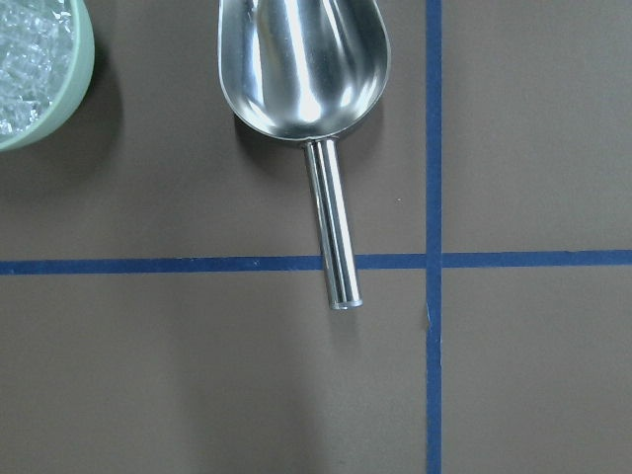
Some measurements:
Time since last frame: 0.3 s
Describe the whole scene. A shiny metal scoop lies on a grey-brown surface crossed by blue lines. Part of a pale green bowl holding clear, ice-like pieces is visible beside it.
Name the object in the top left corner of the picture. A pale green bowl of clear pieces
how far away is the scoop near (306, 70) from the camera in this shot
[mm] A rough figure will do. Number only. 267
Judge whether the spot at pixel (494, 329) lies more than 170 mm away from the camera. Yep.
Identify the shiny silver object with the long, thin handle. It is a metal scoop.
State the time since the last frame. 0.3 s
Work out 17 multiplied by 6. 102
